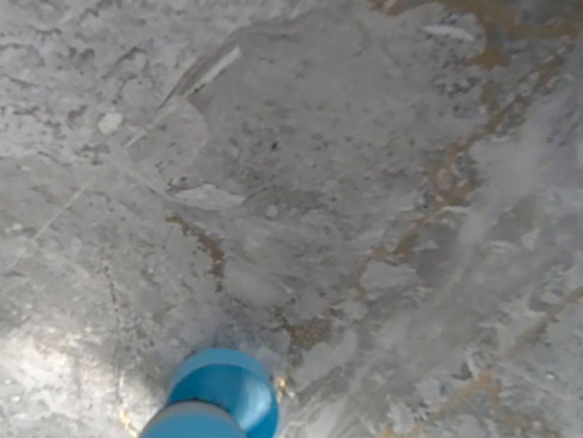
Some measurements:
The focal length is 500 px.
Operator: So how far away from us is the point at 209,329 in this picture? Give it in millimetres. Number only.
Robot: 115
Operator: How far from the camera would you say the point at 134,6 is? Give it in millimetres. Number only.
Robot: 98
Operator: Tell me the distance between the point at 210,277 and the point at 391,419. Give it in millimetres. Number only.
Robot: 56
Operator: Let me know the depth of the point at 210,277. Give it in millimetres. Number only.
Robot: 113
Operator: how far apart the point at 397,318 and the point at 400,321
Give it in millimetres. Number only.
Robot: 1
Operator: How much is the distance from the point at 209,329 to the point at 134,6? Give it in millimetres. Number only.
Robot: 68
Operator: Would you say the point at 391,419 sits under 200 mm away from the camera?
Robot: Yes
